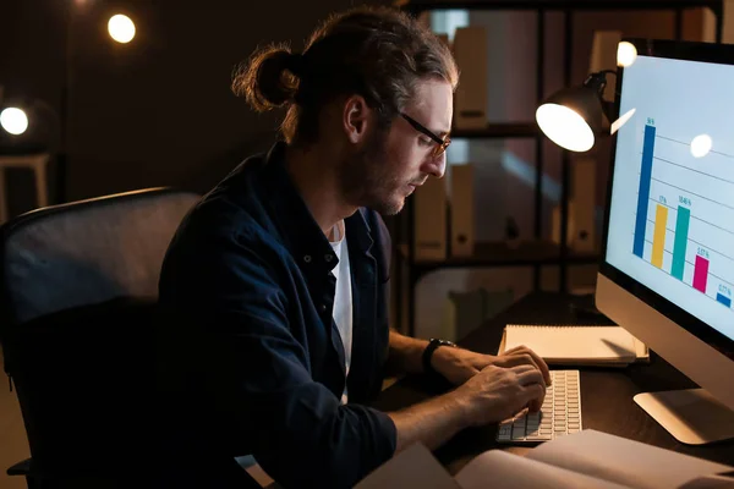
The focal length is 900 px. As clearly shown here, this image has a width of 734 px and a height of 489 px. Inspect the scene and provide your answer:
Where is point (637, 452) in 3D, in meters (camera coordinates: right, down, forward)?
(0.30, 0.23, 1.01)

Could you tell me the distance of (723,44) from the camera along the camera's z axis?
116cm

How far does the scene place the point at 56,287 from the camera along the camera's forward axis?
1.27 meters

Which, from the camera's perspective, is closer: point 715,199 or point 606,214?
point 715,199

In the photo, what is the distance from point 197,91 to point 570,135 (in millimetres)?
1919

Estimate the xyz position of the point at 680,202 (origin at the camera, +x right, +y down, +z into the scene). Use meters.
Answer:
(0.44, -0.06, 1.25)

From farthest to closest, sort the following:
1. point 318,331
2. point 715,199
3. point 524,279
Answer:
point 524,279 → point 318,331 → point 715,199

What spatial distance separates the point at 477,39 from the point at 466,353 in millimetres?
1756

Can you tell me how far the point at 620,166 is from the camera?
146 cm

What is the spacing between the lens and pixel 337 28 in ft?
4.60

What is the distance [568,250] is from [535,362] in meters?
1.93

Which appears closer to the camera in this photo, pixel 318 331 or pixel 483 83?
pixel 318 331

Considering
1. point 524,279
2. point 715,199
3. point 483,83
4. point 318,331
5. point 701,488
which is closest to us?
point 701,488

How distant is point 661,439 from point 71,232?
887 mm

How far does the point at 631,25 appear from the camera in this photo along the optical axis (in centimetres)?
459

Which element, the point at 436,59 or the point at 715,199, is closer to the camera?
the point at 715,199

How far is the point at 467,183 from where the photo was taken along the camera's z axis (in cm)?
313

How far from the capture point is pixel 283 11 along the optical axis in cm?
316

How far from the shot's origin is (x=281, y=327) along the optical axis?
1194 millimetres

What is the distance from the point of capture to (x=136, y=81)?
10.6ft

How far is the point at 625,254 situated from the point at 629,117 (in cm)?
22

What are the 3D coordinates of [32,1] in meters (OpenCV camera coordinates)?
(-1.39, -1.01, 3.74)

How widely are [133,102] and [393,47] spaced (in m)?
2.09
